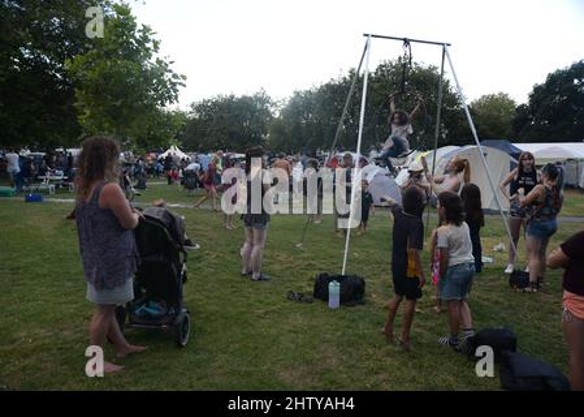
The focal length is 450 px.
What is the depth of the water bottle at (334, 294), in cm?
571.1
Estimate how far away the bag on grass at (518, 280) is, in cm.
670.9
